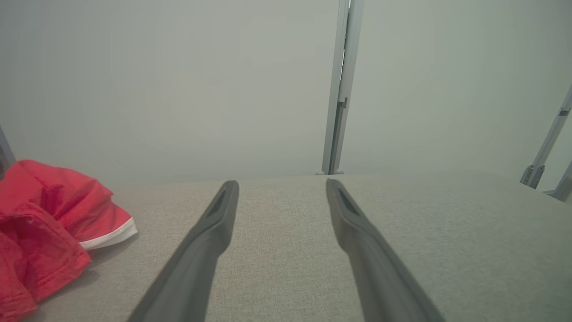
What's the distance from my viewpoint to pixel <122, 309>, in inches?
around 8.0 in
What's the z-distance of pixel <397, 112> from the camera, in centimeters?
around 75.8 cm
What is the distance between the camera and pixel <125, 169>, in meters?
around 0.666 m
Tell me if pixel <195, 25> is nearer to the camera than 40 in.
yes
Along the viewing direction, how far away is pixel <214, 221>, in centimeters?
around 7.8 cm
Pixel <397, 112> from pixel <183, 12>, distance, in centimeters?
around 71.0 cm
